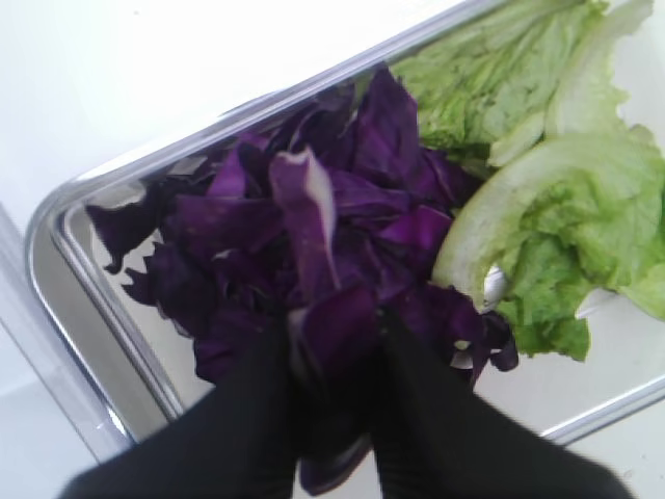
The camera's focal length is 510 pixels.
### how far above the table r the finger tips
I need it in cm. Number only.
7.4

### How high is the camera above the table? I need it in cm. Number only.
18.6

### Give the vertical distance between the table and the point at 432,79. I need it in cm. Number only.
2.2

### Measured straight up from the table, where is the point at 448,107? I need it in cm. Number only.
2.1

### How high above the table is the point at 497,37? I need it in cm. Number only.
2.2

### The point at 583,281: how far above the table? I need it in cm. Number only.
1.6

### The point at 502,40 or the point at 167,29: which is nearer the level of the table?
point at 167,29

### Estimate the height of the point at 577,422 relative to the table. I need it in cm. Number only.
0.0

